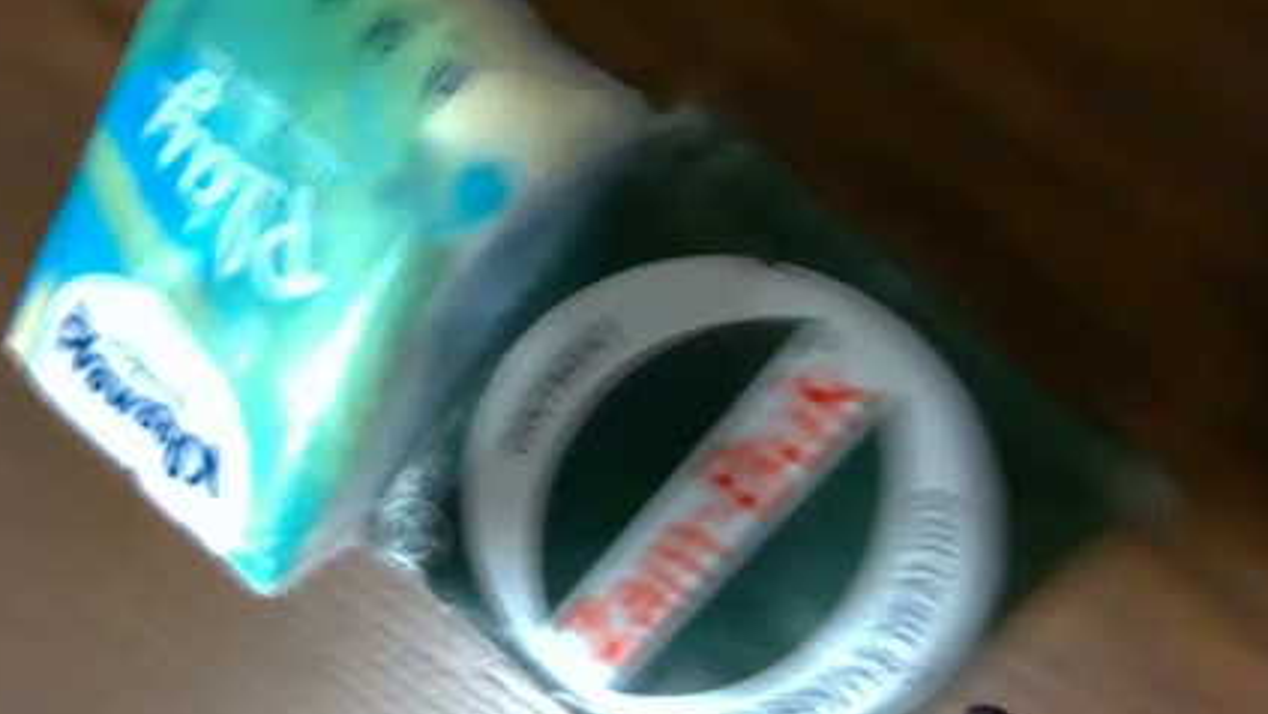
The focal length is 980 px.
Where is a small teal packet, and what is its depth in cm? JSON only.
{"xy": [352, 121], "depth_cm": 9.6}
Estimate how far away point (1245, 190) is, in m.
0.103
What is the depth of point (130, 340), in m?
0.114
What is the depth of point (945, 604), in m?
0.097
